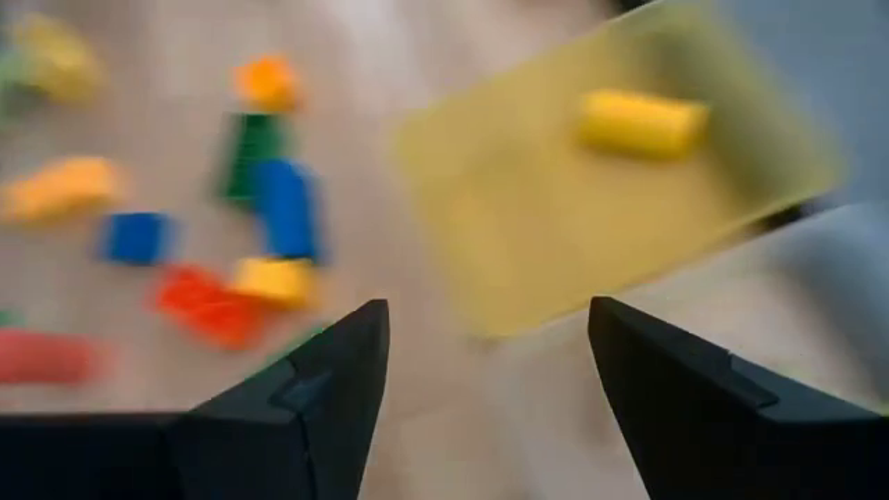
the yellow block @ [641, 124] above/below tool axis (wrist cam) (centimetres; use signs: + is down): -3
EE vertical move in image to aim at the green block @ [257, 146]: up
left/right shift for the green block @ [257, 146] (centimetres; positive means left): +14
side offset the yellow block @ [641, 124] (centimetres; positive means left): -10
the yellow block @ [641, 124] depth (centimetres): 26
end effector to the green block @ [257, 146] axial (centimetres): 21
